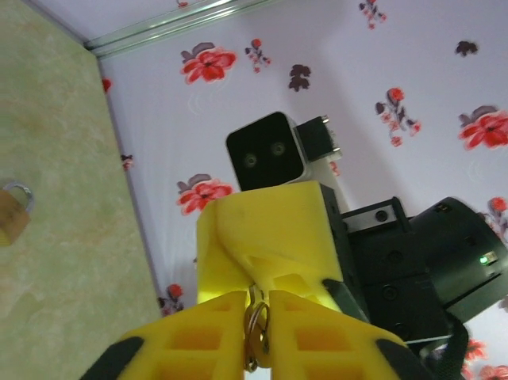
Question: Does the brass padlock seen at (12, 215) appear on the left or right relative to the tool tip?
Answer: left

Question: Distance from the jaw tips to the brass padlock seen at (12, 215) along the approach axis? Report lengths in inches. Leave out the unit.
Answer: 7.6

